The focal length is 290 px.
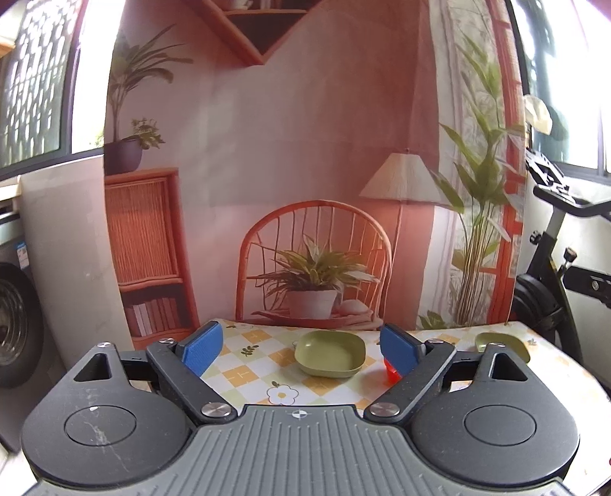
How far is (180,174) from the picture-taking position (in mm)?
621

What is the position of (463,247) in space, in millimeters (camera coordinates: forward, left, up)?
(783, -506, 33)

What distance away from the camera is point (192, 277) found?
0.733 m

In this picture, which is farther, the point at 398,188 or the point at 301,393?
the point at 398,188

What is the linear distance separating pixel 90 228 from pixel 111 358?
1.194 m

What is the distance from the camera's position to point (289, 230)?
28.03 inches

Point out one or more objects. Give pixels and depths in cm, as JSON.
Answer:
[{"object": "checked tabletop", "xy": [244, 366], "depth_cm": 57.5}]

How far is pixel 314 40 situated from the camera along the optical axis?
0.552 meters

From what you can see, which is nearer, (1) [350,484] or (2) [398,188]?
(1) [350,484]

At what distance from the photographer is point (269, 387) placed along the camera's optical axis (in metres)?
0.516

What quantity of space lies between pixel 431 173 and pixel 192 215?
24.98 inches

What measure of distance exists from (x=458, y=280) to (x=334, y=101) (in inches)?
25.66

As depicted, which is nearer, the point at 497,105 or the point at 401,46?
the point at 401,46

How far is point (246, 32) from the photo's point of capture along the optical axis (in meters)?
0.525

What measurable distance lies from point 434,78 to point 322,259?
24.03 inches

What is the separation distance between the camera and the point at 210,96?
0.570m

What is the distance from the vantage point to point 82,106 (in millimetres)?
962

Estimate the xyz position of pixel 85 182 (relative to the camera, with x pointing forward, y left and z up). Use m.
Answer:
(0.897, 0.878, 0.308)
